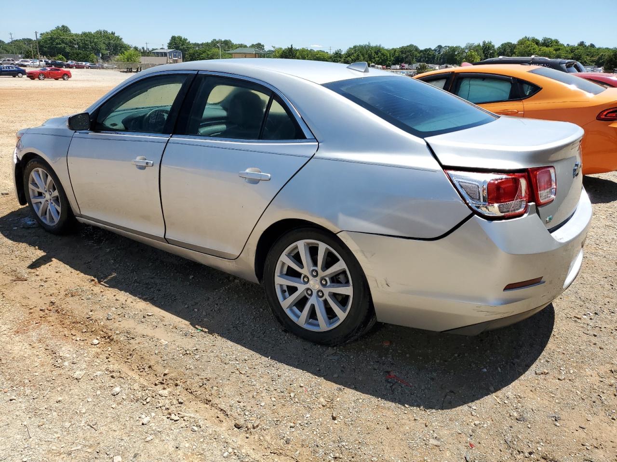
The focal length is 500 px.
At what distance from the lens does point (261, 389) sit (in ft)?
9.05

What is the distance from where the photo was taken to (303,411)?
2.60m

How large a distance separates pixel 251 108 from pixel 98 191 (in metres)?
1.65

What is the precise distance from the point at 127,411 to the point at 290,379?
0.88 metres

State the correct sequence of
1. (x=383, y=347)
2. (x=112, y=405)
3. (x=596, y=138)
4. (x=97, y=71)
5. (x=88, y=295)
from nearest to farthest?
(x=112, y=405) → (x=383, y=347) → (x=88, y=295) → (x=596, y=138) → (x=97, y=71)

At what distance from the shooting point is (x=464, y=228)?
241 centimetres

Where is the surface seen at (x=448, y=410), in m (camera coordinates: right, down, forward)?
(0.73, 0.94, 2.60)

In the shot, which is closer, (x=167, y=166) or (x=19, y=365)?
(x=19, y=365)

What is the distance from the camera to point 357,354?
3.06 m

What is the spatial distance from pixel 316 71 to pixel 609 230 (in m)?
3.77

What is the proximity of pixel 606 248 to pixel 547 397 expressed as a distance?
8.70 ft

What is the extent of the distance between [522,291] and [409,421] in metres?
0.87

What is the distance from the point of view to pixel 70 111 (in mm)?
15820

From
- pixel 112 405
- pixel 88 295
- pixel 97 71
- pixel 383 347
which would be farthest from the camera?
pixel 97 71

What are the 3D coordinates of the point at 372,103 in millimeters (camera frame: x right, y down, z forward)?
(385, -763, 2979)

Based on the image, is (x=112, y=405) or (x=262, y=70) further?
(x=262, y=70)

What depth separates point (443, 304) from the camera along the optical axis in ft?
8.51

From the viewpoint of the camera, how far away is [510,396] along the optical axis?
2701mm

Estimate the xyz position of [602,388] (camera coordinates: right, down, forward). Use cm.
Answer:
(164, 88, 278)

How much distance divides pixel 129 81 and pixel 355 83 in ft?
6.55

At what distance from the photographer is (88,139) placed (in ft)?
13.7

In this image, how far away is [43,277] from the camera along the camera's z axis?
4086 millimetres

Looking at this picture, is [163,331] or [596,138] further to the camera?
[596,138]
